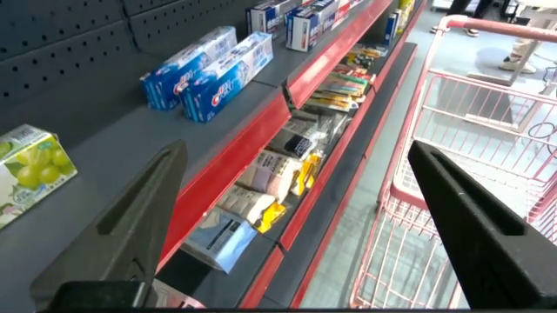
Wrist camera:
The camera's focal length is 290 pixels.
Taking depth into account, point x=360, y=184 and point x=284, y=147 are 80 cm apart.
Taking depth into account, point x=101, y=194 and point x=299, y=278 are 89 cm apart.
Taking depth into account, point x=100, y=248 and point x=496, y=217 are 12 cm apart.
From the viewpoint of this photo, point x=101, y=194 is 28 cm away.
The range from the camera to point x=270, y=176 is 78 cm.
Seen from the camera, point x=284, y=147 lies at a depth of 82 cm.
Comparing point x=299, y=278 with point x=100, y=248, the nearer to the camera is point x=100, y=248.
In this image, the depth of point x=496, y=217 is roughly 9 cm.
